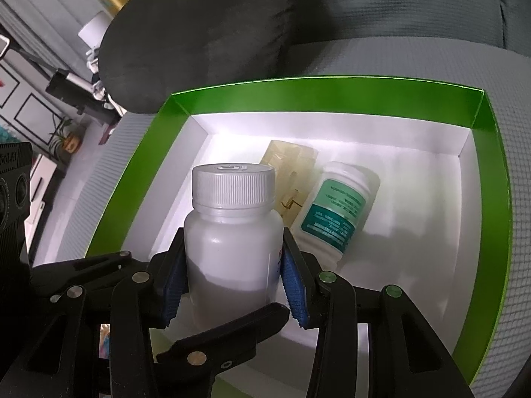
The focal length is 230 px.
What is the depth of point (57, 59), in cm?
111.3
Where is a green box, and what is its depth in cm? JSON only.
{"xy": [310, 86], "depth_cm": 13.9}
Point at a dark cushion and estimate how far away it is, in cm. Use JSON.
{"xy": [205, 18], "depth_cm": 21.3}
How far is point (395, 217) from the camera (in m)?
0.126
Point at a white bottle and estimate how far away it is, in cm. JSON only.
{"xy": [233, 232], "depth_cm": 8.0}
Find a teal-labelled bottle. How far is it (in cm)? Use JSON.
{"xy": [332, 213], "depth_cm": 11.9}
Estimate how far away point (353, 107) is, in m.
0.136
